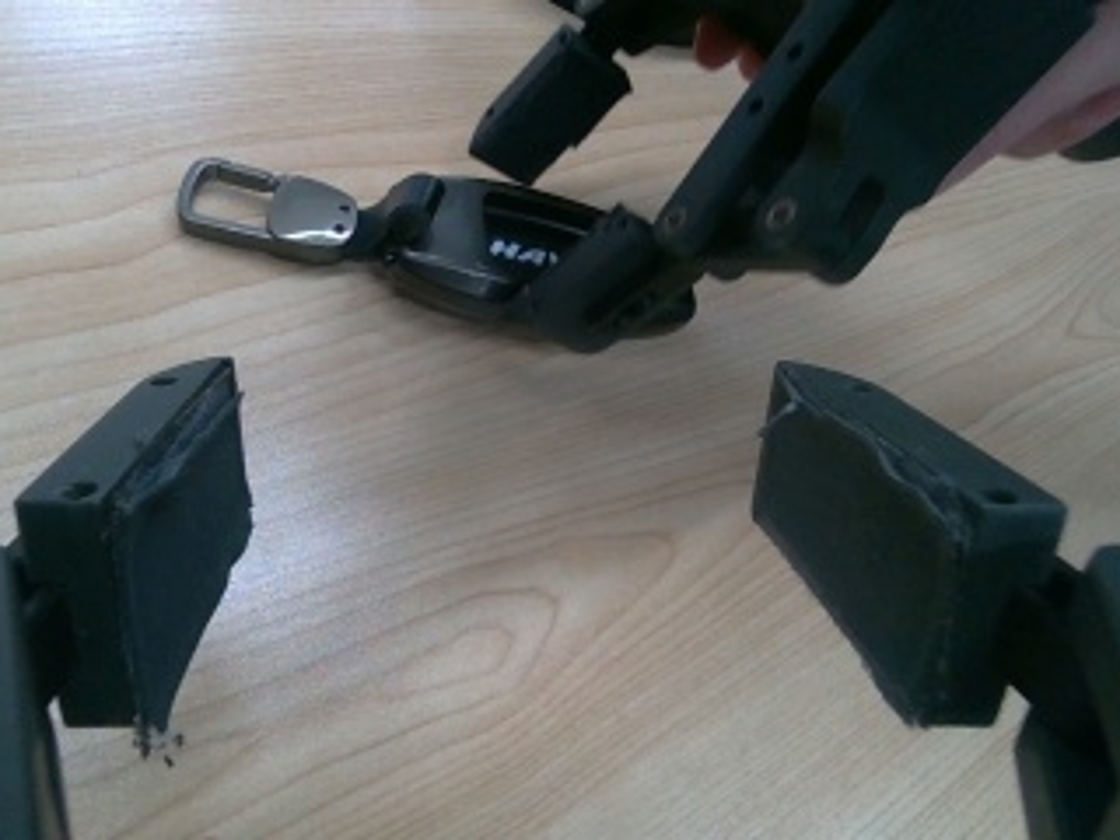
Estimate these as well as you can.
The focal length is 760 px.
> What is the real-world size of the metal clip at its longest?
42 millimeters.
> In this picture, how far from the camera is the metal clip?
183 millimeters.
